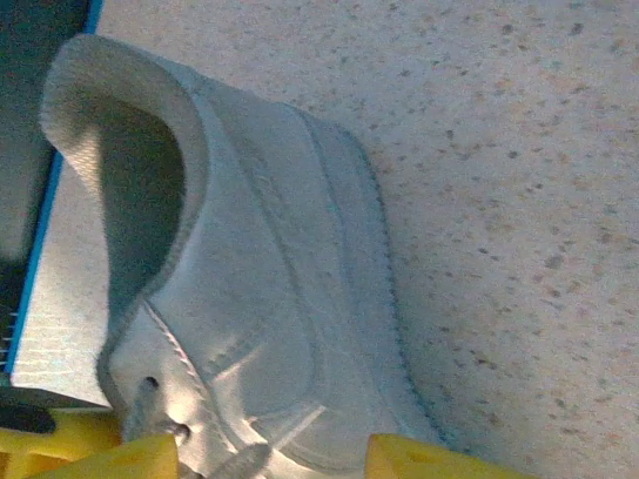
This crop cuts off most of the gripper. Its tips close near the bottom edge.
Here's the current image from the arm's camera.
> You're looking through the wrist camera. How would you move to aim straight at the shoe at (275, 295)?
right by 0.1 inches; up by 0.6 inches
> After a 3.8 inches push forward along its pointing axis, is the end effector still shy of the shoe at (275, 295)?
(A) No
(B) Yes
(A) No
